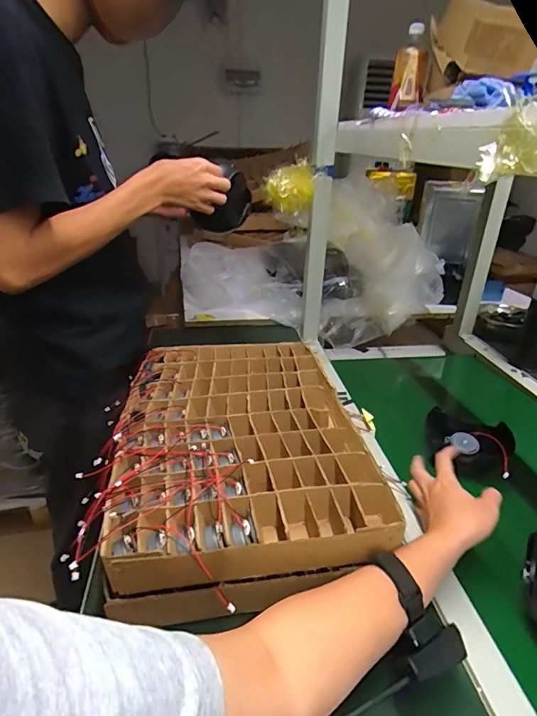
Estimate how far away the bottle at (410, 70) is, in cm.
87.1
